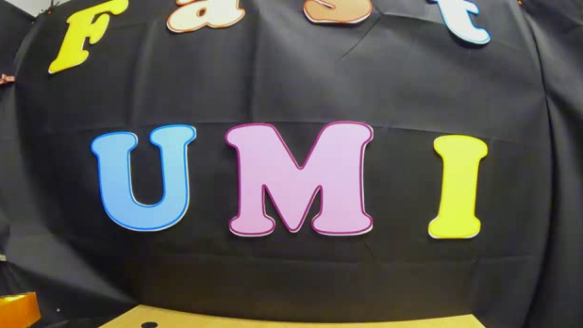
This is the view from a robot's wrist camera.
How far from the camera would you say the spot at (91, 133) is?
A: 430 millimeters
B: 762 millimeters
C: 1351 millimeters
D: 243 millimeters
B
Can you estimate how far the spot at (348, 168) is from the spot at (91, 133)?
A: 749 millimeters
B: 1161 millimeters
A
Distance of the spot at (337, 279) from camera < 1500 millimeters?
A: No
B: Yes
B
What distance is the spot at (546, 169) from the camera at?
A: 1414 millimeters
B: 676 millimeters
C: 6186 millimeters
D: 2958 millimeters
B
What distance separates the spot at (112, 311) from the camera?
A: 409 millimeters
B: 812 millimeters
C: 1614 millimeters
D: 3208 millimeters
B
the depth at the spot at (148, 71)?
A: 765 millimeters
B: 1294 millimeters
A
From the camera's point of view, is the spot at (72, 225) more than 2000 millimeters away?
A: No
B: Yes
A
Give the depth of the spot at (348, 168) relative to the camera.
A: 1418 millimeters
B: 369 millimeters
C: 724 millimeters
D: 2778 millimeters
C
